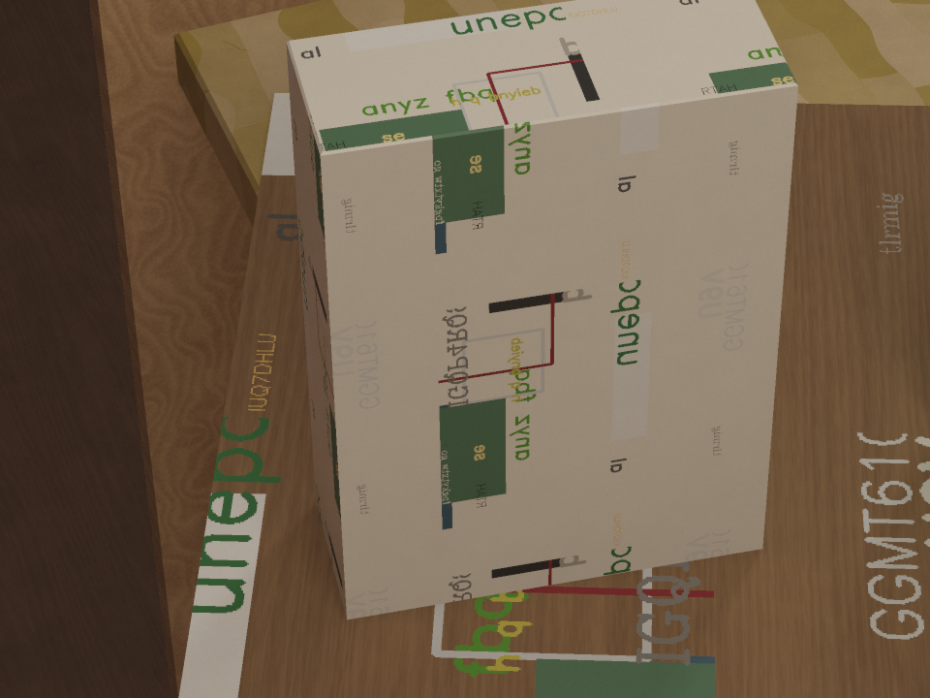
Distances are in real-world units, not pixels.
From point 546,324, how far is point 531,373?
0.021 metres

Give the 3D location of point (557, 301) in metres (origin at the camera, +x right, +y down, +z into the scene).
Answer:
(0.030, -0.015, 0.967)

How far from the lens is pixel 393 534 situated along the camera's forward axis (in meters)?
1.022

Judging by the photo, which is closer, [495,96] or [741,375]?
[495,96]

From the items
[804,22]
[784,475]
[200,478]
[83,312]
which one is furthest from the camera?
[83,312]

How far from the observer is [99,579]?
228.5cm

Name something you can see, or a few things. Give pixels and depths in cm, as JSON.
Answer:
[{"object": "box", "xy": [541, 291], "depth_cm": 96.3}]

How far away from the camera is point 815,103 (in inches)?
49.72

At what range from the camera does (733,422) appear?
102.2 cm

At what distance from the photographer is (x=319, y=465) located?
105.6cm

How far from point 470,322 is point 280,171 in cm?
28.5

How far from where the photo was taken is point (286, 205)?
121.6 cm

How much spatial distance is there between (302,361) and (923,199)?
0.868 ft

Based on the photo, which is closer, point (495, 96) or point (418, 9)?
point (495, 96)

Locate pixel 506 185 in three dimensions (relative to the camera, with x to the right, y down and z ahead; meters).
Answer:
(0.013, -0.051, 0.931)

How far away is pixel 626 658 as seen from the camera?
1.031m

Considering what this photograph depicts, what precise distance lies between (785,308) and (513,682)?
22.0 cm

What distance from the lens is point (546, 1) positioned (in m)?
1.320
